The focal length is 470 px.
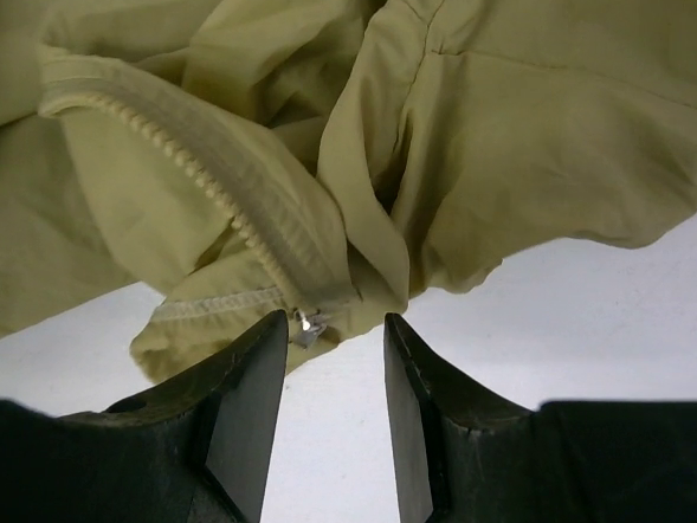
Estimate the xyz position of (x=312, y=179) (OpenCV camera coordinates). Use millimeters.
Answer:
(-10, -24, 138)

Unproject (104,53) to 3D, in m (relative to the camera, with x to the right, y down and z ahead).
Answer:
(-0.087, -0.074, 0.165)

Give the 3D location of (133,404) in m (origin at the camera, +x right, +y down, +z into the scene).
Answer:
(-0.036, 0.024, 0.077)

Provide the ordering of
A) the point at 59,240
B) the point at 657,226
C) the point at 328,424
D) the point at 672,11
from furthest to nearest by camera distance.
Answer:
1. the point at 328,424
2. the point at 59,240
3. the point at 657,226
4. the point at 672,11

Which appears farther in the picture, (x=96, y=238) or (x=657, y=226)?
(x=96, y=238)

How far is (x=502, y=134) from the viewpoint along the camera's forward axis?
134mm

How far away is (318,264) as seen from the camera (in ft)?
0.468

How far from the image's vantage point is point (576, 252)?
194mm

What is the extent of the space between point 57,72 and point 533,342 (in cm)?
20.8

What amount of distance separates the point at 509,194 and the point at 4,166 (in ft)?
0.646

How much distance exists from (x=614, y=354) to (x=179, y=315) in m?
0.189

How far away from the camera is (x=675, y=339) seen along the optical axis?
0.203 metres

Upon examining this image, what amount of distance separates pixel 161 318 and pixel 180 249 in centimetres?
2.8

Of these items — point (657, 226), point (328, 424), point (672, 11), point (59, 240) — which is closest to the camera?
point (672, 11)

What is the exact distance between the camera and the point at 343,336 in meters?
0.196

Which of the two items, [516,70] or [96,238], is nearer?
[516,70]

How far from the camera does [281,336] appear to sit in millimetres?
136

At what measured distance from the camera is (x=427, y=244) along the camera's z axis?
15.5 centimetres

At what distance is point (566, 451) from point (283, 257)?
0.110m

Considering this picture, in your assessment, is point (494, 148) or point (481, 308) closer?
point (494, 148)

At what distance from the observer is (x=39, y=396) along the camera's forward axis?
0.280 meters

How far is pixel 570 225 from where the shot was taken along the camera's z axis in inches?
5.15

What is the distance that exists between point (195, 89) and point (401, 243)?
8.0 cm
